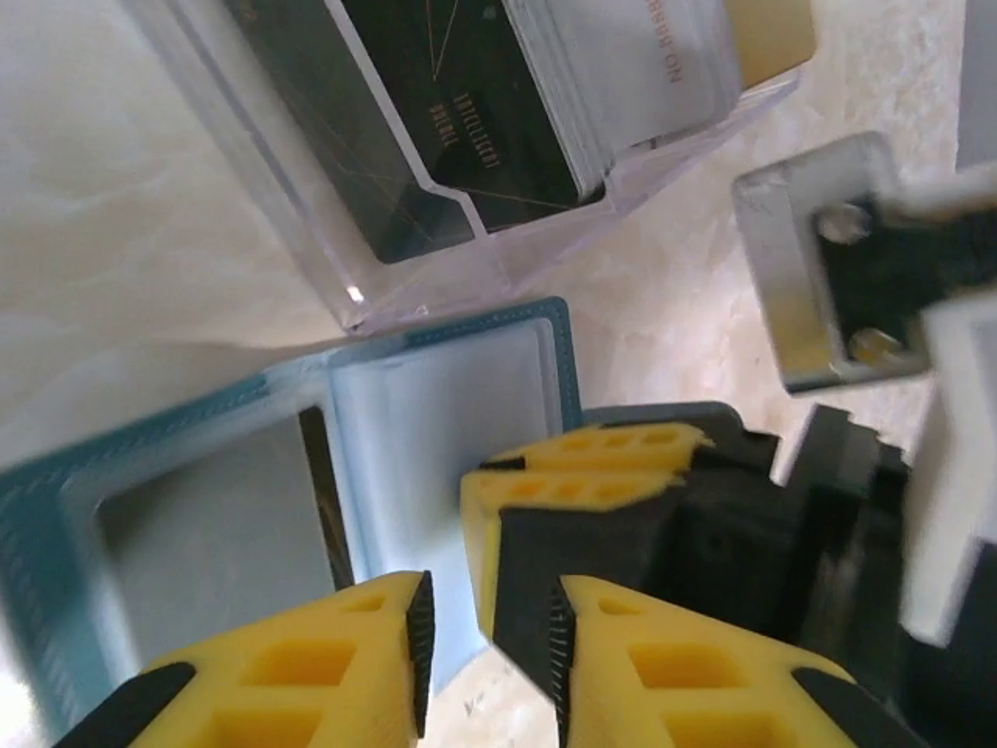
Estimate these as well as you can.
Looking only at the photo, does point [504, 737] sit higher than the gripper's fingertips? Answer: no
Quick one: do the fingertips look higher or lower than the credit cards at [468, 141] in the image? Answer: lower
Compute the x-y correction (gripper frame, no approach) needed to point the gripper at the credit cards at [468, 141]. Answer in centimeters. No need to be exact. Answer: left by 1 cm, up by 6 cm
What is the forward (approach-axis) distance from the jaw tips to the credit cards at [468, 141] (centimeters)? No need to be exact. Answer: 5 cm
